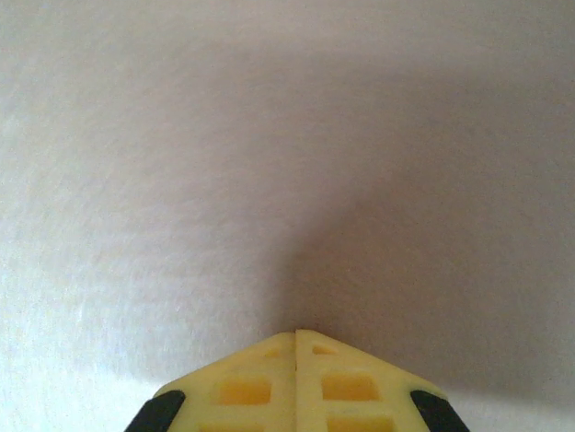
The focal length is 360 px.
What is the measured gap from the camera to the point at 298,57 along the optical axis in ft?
0.269

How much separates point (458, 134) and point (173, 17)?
0.231 ft

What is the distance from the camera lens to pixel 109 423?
0.106 metres

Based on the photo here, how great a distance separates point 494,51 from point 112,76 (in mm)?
88

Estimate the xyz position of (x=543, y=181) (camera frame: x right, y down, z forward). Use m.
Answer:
(0.057, -0.008, 0.080)

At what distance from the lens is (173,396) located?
0.204 ft

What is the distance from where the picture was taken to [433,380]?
0.091 meters

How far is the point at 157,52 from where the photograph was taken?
8.6 centimetres

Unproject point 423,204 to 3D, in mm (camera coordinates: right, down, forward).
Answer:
(31, -3, 84)

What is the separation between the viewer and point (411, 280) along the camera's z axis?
0.286 ft

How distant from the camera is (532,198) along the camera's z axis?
0.081 meters

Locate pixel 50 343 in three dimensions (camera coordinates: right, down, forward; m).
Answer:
(-0.069, 0.037, 0.104)

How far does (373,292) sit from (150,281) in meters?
0.058

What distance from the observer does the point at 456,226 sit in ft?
0.275

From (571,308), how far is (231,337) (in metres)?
0.083

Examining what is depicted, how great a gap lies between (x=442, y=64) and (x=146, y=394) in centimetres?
11.4

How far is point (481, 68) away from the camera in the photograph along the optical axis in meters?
0.078
